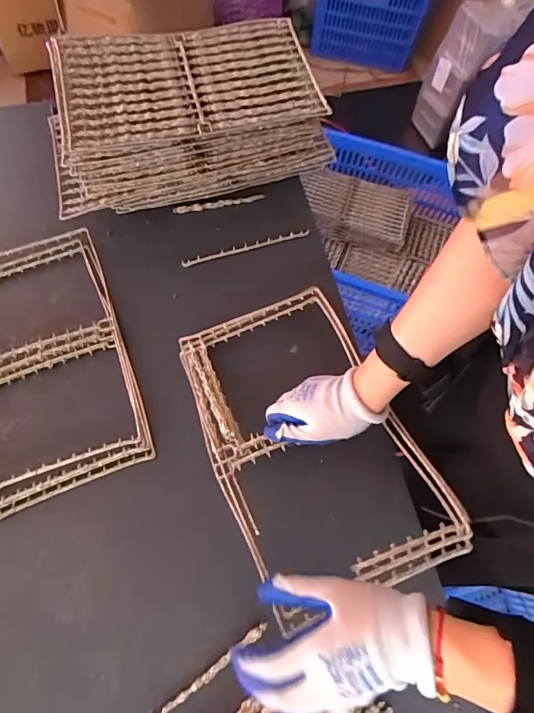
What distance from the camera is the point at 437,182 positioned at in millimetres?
1240

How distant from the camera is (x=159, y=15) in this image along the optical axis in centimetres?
139.6

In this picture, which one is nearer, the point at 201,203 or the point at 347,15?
the point at 201,203

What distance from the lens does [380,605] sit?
0.330m

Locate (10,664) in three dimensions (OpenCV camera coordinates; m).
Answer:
(-0.286, 0.343, 0.434)

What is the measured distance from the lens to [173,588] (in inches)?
19.19

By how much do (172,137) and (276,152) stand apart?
0.174 m

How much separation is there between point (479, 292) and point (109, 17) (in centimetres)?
155.9

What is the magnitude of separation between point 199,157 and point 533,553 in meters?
0.699

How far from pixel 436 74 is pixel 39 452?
1841mm

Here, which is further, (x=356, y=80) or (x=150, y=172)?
(x=356, y=80)

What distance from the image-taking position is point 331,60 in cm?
184.9

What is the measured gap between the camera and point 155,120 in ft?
1.765

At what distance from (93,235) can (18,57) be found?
4.896 feet

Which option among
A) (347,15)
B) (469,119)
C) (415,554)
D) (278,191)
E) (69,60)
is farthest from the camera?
(347,15)

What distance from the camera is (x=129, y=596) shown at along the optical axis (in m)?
0.484

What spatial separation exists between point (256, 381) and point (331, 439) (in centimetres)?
16.9

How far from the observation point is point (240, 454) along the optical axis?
49.0 centimetres

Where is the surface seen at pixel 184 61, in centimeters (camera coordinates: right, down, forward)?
(-12.0, -42.4, 58.2)

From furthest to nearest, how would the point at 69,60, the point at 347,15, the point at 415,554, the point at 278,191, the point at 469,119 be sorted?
1. the point at 347,15
2. the point at 278,191
3. the point at 69,60
4. the point at 415,554
5. the point at 469,119

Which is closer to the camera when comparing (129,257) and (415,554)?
(415,554)

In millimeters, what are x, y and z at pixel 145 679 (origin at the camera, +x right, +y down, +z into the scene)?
(-137, 361, 446)

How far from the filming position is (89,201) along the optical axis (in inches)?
24.07
